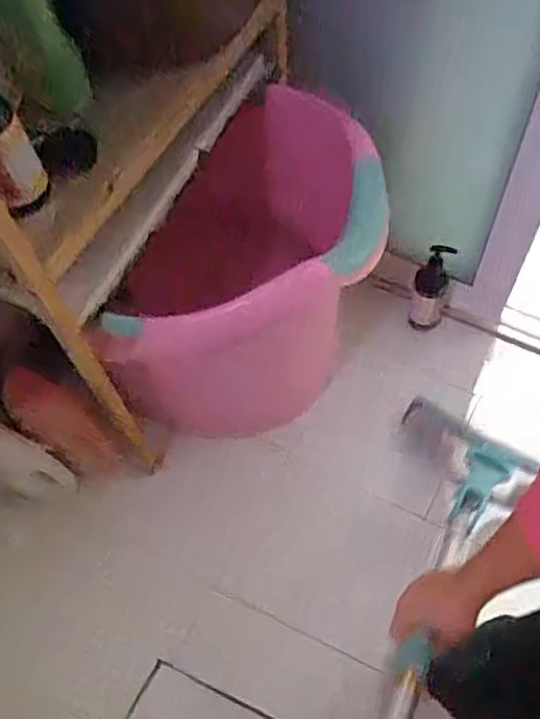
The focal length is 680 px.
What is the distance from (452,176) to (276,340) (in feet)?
1.628

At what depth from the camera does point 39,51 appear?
3.060 feet

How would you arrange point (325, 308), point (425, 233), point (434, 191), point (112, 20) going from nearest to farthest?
point (112, 20)
point (434, 191)
point (425, 233)
point (325, 308)

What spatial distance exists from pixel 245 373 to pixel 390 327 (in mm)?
320

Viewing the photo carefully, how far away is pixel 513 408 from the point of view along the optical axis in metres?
1.447

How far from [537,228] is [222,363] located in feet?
2.175

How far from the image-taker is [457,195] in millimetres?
1141

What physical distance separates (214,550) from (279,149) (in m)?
0.875

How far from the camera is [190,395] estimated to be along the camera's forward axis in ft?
4.711

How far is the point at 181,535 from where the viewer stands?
1448 mm

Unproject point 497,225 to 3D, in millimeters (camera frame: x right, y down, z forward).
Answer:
(406, -232, 1222)

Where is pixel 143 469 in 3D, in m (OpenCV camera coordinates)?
(-0.249, 0.224, 1.355)

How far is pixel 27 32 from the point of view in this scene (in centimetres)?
92.4

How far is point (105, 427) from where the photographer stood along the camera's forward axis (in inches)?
50.76

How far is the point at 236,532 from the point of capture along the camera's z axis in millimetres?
1477

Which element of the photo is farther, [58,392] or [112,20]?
[58,392]

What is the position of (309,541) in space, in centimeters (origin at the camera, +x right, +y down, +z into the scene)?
(8.5, 40.7, 146.2)

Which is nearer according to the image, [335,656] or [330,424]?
[335,656]

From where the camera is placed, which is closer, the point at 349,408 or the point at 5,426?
the point at 5,426

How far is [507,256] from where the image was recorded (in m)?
1.311

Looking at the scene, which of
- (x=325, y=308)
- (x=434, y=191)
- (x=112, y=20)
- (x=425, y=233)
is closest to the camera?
(x=112, y=20)

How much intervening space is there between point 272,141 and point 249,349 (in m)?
0.544

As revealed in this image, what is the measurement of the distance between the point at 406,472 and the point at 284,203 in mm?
595
